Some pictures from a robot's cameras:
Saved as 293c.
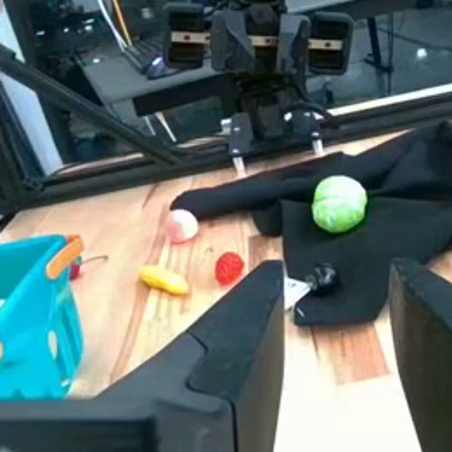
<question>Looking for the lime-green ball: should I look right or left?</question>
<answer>right</answer>
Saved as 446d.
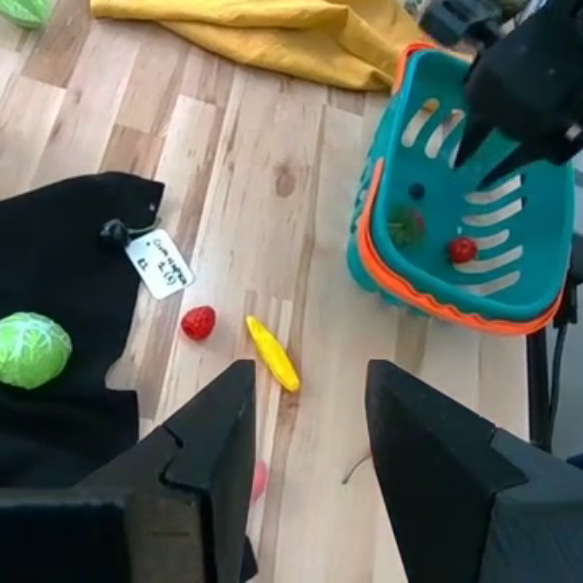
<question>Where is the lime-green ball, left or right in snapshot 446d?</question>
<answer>left</answer>
